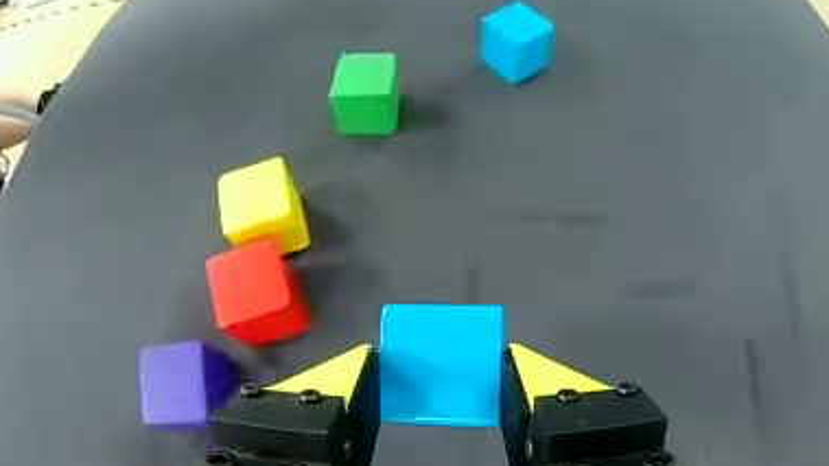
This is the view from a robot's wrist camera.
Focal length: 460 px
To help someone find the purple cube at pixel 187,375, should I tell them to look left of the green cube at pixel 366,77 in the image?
yes

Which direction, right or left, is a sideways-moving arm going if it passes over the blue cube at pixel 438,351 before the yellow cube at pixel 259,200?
left

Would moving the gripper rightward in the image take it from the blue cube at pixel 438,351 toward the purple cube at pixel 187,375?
no

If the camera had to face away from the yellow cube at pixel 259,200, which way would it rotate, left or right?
right

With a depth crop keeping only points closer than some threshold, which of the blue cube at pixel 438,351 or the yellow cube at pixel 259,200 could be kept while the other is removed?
the blue cube

